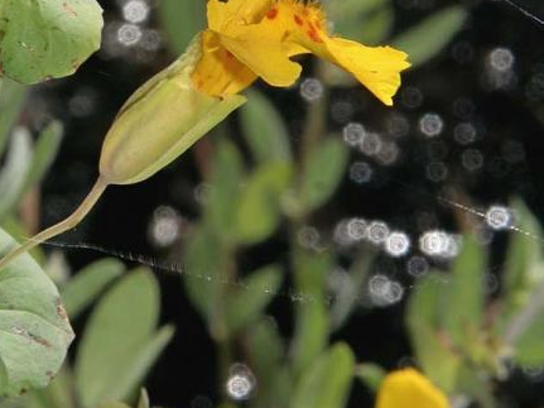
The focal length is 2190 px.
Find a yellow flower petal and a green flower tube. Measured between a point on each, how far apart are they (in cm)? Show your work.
Yellow flower petal: pixel (331, 47), depth ≈ 21.3 cm
Green flower tube: pixel (162, 123), depth ≈ 22.0 cm
Difference in the image plane ≈ 1.8 cm
Depth difference = 22.0 − 21.3 = 0.7 cm
Straight-line distance = √(difference in the image plane² + depth difference²) = √(1.8² + 0.7²) = 1.9 cm
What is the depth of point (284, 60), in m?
0.22
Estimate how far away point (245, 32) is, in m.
0.22
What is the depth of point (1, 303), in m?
0.22
